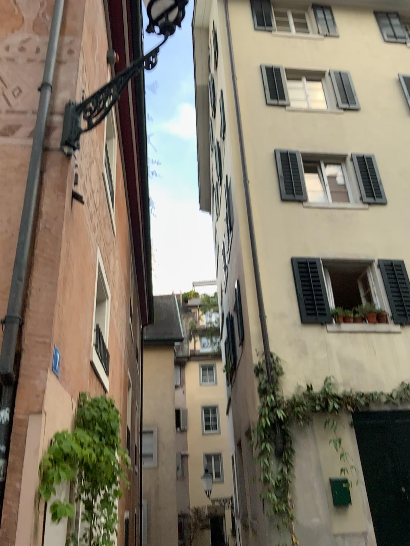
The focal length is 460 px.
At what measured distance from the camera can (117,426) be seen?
13.1ft

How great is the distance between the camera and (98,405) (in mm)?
3809

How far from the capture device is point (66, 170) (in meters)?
3.34

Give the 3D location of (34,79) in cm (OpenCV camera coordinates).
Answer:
(-137, -154, 365)

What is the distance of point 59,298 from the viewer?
9.82 feet

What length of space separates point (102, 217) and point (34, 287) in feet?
5.50

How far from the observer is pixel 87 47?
3.92 metres

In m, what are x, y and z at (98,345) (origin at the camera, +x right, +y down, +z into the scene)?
(-0.95, 0.66, 4.07)

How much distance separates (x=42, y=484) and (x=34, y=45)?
3356 millimetres

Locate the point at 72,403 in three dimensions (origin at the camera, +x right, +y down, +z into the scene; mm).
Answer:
(-1028, 1017, 3541)

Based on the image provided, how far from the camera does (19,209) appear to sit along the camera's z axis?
3092mm

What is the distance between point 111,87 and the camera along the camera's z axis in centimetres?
327

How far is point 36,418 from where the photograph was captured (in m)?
2.49

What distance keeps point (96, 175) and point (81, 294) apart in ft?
3.58

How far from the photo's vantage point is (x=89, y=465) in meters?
3.26
